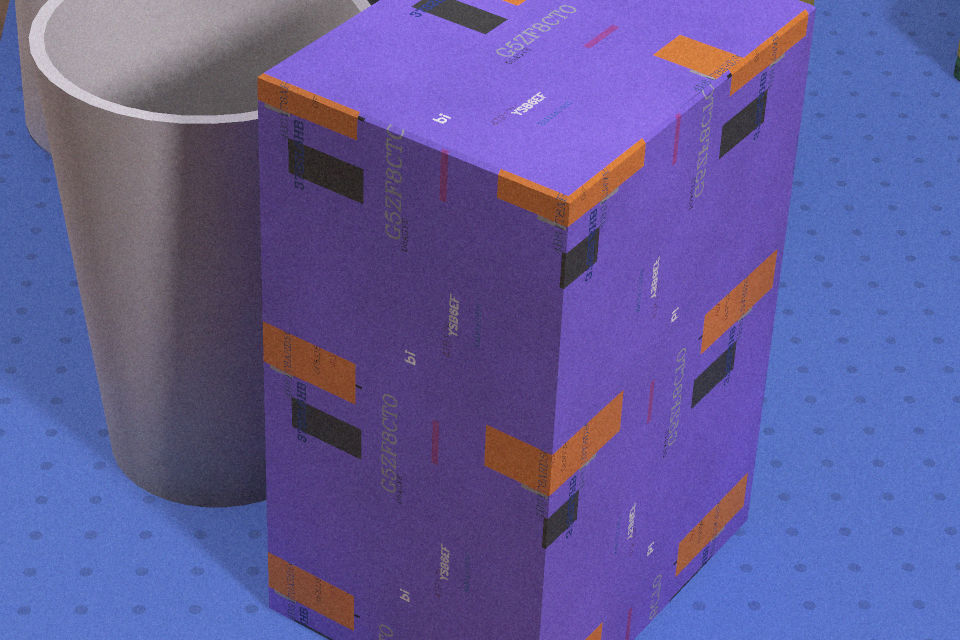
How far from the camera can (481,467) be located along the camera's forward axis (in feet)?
1.455

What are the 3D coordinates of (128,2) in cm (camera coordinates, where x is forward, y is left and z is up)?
(51.4, 7.6, 6.9)

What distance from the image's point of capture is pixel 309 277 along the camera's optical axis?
446 mm

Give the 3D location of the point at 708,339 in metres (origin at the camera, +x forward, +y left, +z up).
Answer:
(0.474, -0.045, -0.004)

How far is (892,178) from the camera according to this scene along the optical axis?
2.142 ft

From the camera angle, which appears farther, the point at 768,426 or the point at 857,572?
the point at 768,426

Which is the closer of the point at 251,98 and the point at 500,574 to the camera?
the point at 500,574

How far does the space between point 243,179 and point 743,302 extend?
10.4 cm

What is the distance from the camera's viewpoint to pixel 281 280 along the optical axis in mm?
451

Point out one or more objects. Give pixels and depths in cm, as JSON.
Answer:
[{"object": "cup", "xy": [171, 220], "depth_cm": 47.7}]

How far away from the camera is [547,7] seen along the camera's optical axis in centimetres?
45.2

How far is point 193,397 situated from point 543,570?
101mm

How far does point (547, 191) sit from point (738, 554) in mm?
151

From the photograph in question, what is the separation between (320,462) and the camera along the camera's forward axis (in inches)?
18.54

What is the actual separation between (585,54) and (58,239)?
0.220 metres

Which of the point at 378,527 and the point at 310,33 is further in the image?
the point at 310,33

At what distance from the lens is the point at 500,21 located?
44.7 cm

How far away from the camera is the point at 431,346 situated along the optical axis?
1.429 ft
